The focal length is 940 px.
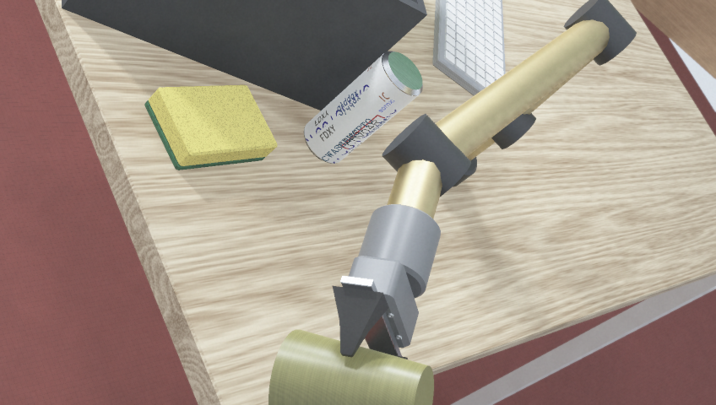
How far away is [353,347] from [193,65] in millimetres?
384

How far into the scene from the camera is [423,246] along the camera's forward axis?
0.739 metres

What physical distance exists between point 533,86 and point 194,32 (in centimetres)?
32.7

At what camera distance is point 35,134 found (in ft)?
6.420

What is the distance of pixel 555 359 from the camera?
201.8 centimetres

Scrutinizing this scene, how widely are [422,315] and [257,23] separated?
1.096 ft

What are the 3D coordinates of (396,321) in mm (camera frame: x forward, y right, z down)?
(716, 29, 91)

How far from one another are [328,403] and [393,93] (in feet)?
1.140

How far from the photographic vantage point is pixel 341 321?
2.217 ft

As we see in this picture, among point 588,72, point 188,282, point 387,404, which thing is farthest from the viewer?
point 588,72

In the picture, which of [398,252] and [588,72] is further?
[588,72]

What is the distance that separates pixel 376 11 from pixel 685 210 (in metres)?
0.858

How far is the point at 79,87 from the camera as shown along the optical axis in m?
0.830

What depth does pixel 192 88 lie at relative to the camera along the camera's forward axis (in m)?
0.861

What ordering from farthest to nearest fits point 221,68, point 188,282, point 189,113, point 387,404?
1. point 221,68
2. point 189,113
3. point 188,282
4. point 387,404

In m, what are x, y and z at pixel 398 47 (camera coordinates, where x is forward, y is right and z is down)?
(1.208, 0.052, -0.200)

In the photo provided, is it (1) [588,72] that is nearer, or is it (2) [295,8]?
(2) [295,8]

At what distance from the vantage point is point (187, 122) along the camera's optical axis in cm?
83.2

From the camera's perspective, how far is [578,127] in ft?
4.755

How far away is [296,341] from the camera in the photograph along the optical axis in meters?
0.691

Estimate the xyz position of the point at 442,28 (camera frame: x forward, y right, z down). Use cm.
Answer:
(128.7, 11.5, -23.9)

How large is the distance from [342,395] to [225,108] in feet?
1.084
